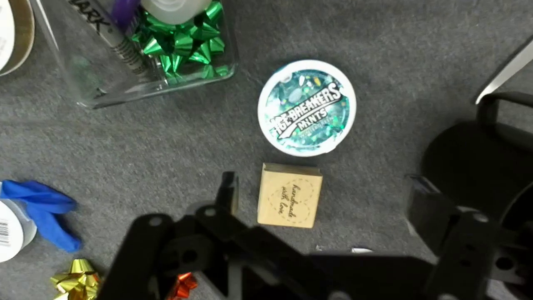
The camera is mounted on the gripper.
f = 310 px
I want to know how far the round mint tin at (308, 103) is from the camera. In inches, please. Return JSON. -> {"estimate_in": 9}
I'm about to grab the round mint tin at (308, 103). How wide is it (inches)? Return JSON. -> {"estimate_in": 3}
